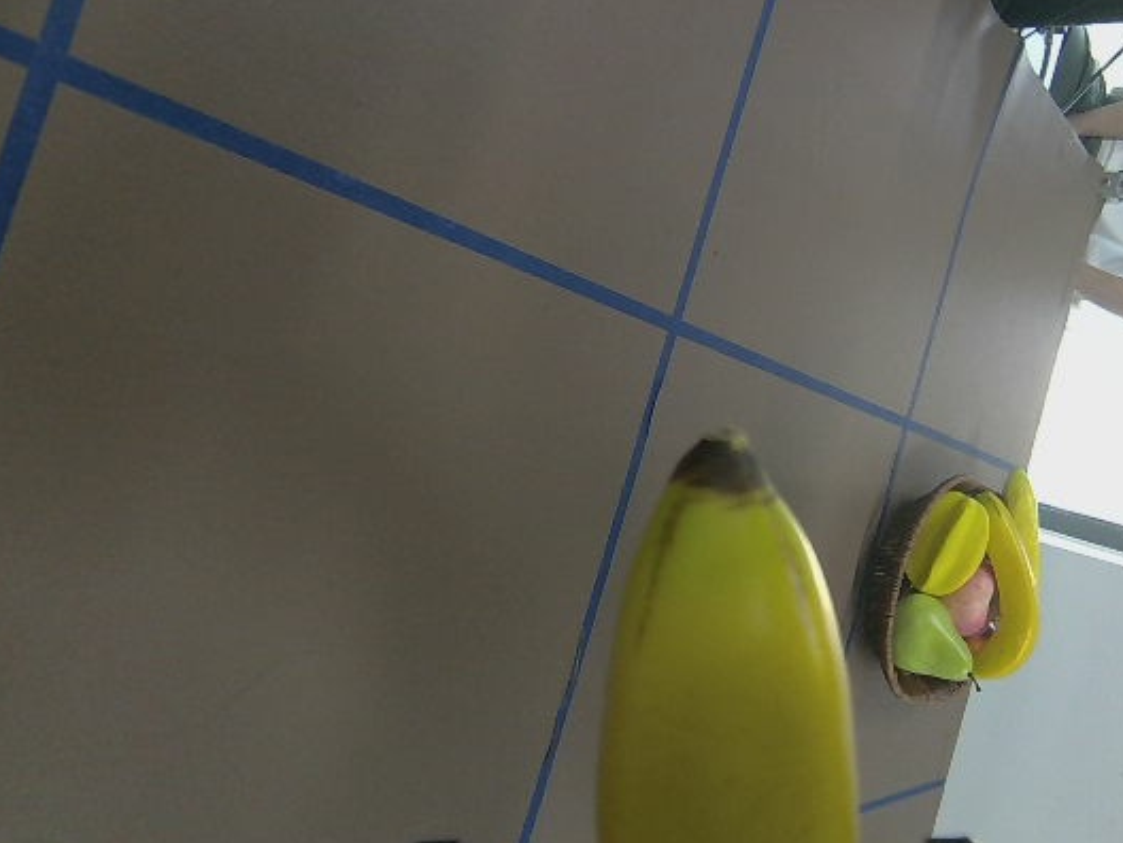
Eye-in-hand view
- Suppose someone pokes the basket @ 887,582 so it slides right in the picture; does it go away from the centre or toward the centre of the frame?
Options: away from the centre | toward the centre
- away from the centre
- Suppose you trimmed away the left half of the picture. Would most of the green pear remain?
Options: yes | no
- yes
